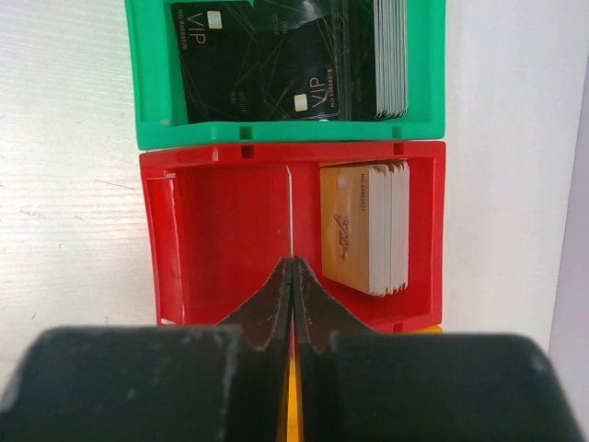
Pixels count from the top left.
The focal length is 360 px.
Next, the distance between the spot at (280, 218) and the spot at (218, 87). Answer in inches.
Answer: It comes to 4.1 inches.
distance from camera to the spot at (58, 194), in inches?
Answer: Maybe 9.1 inches.
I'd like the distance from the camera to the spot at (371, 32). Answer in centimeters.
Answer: Looks like 23.2 centimeters.
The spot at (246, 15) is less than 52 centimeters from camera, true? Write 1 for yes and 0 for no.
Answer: 1
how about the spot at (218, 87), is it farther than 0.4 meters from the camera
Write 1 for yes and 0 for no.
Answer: 0
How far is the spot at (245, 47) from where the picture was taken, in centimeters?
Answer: I'd say 25.3 centimeters.
